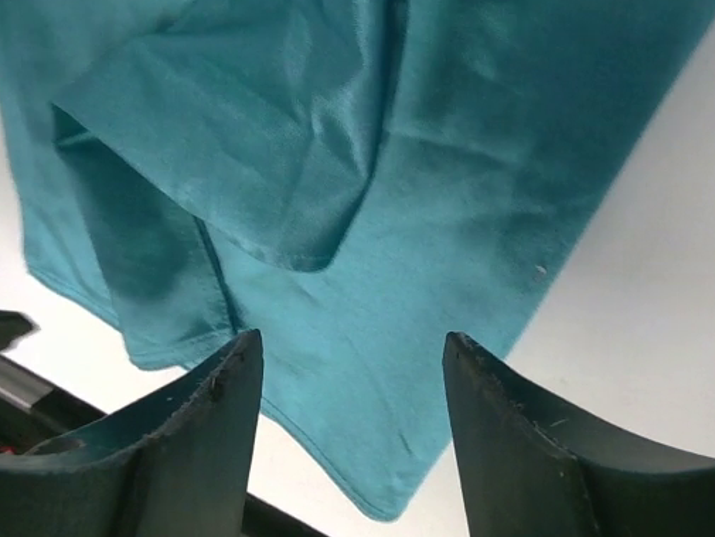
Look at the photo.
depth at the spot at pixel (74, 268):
0.290 m
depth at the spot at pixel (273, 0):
0.168 m
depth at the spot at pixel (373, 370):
0.222 m
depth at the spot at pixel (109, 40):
0.211 m
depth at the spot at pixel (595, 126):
0.146 m
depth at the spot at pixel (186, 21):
0.186 m
